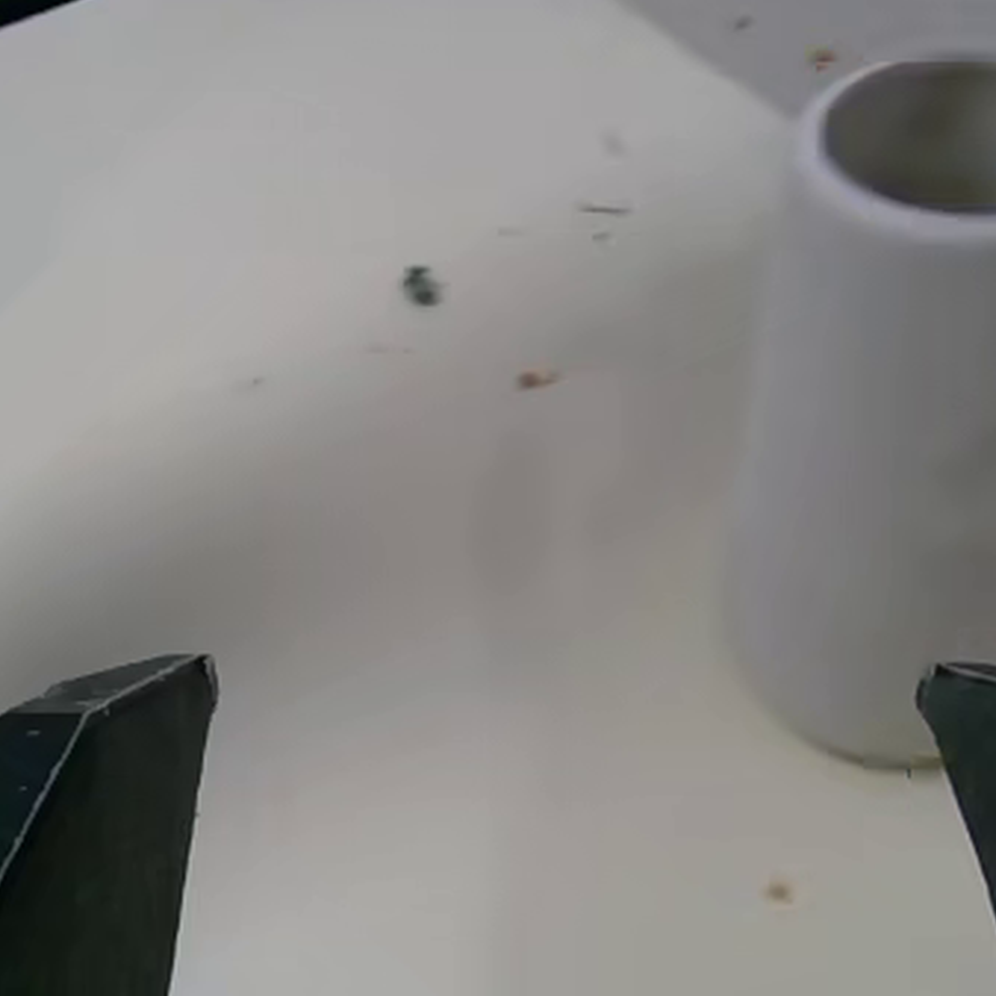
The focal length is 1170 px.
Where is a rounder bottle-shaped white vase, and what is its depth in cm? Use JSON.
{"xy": [953, 272], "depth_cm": 18.7}
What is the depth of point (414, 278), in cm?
41.9
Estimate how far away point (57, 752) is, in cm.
7.2
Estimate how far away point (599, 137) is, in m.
0.460
